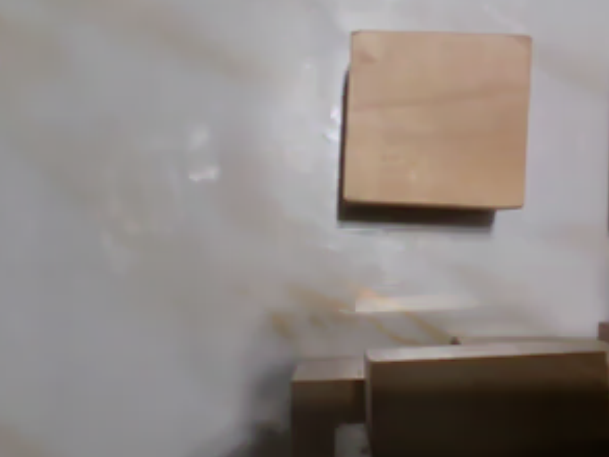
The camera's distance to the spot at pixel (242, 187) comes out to 12 inches.
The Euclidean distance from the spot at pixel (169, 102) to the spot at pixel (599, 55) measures 5 inches.
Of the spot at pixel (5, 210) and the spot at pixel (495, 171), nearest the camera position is the spot at pixel (495, 171).
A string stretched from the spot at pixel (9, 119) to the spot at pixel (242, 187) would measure 3 inches.
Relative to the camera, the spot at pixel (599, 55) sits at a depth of 12 inches.
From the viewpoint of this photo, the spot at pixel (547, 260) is 12 inches away.
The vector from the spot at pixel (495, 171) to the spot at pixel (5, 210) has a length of 6 inches.
